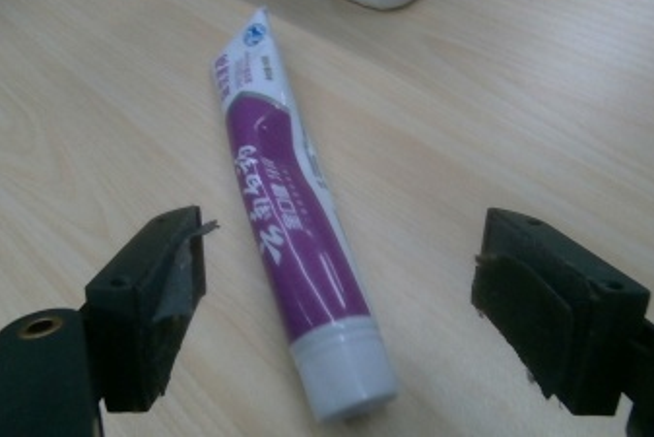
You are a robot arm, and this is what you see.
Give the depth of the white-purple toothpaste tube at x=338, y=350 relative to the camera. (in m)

Around 0.122 metres.

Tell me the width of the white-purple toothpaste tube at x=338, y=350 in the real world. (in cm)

3.1 centimetres wide.

